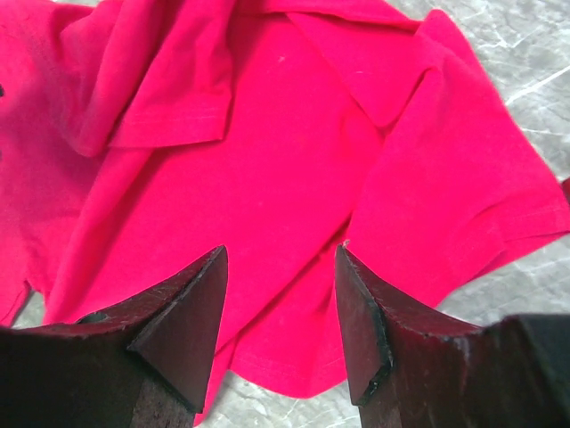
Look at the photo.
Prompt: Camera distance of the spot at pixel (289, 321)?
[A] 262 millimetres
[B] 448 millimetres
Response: A

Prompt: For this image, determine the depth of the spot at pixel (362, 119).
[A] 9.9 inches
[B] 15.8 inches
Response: A

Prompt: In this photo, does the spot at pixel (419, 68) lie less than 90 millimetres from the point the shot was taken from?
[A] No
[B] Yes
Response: A

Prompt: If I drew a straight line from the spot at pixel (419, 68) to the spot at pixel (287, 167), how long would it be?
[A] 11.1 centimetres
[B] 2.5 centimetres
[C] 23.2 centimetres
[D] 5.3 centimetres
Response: A

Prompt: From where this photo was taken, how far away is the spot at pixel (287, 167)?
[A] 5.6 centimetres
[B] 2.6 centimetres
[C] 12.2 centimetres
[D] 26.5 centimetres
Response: D

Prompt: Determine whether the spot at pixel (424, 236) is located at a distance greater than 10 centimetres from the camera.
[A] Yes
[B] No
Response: A

